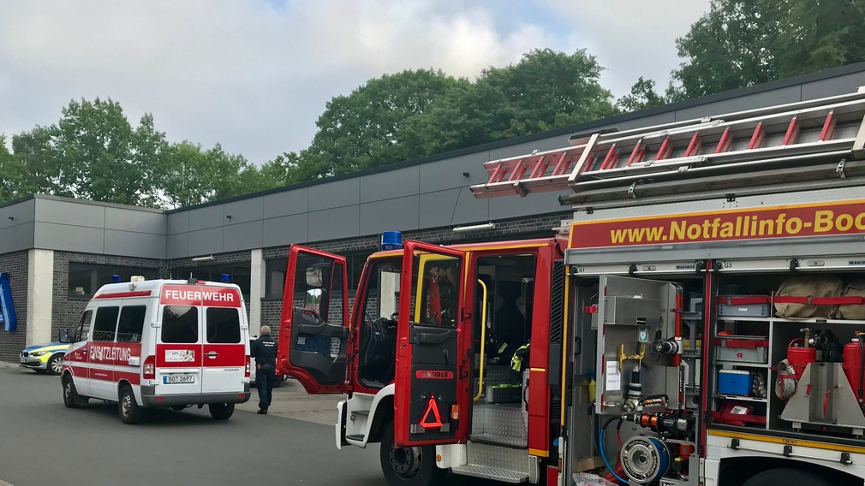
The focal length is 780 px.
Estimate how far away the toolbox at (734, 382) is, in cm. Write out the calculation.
Edge pixels: (717, 382), (752, 382)
Physical size ≈ 25.4 cm
Apparent size = 752 − 717 = 35 px
Distance from the camera = focal length × physical size / apparent size = 780 × 25.4 / 35 = 566.1 cm
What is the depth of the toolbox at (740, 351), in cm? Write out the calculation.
Edge pixels: (714, 348), (767, 350)
Physical size ≈ 38.8 cm
Apparent size = √((767 − 714)² + (350 − 348)²) = 53 px
Distance from the camera = focal length × physical size / apparent size = 780 × 38.8 / 53 = 571.0 cm
